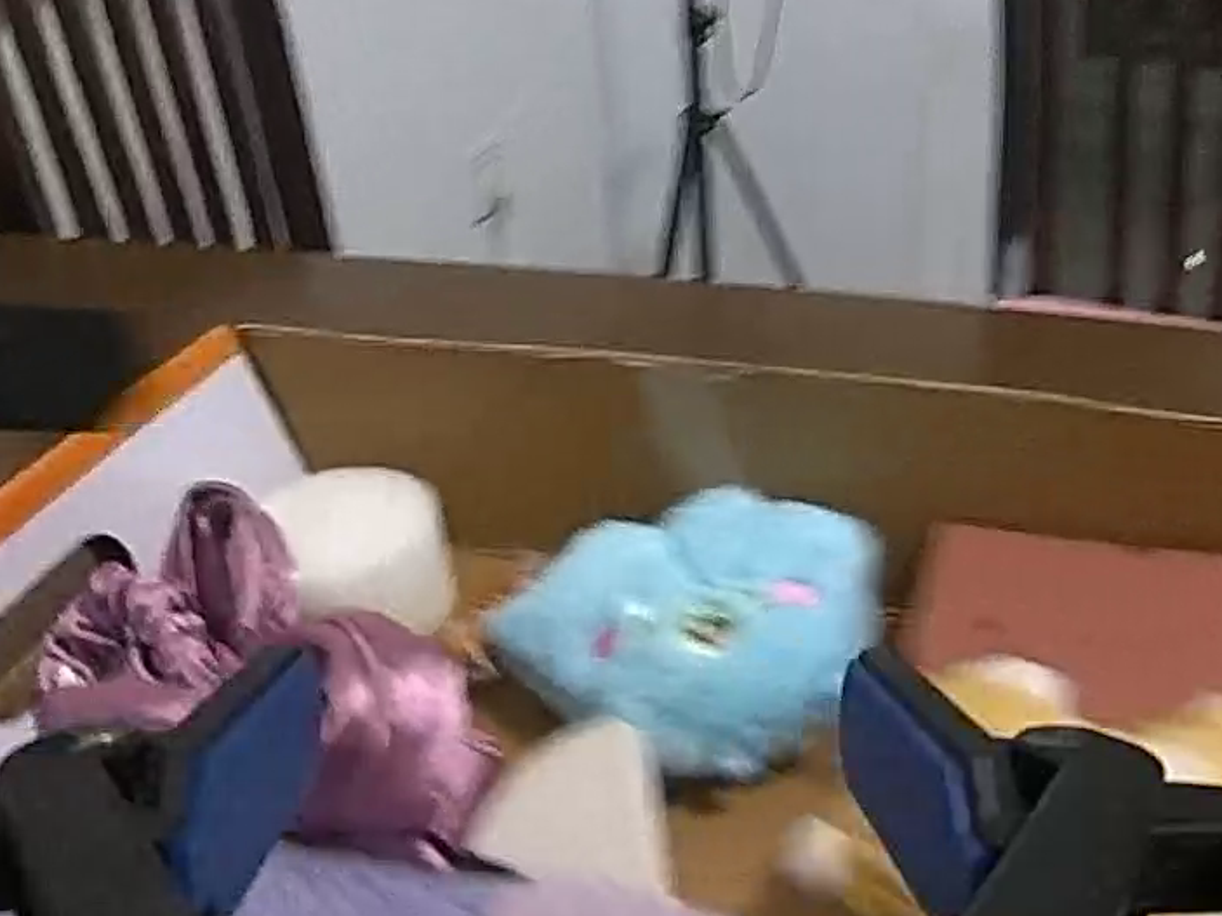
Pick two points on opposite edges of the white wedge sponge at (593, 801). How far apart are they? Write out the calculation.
True size ≈ 3.7 cm
Endpoints: (493, 787), (665, 812)
Size in pixels = √((665 - 493)² + (812 - 787)²) = 174 px
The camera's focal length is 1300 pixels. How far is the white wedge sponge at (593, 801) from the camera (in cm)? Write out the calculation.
Depth = focal length · true size / size in pixels = 1300 · 3.7 / 174 = 27.6 cm
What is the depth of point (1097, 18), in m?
1.099
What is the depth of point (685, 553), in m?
0.317
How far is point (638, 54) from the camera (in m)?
1.886
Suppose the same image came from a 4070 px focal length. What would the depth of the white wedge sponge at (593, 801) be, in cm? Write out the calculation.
Depth = focal length · true size / size in pixels = 4070 · 3.7 / 174 = 86.5 cm
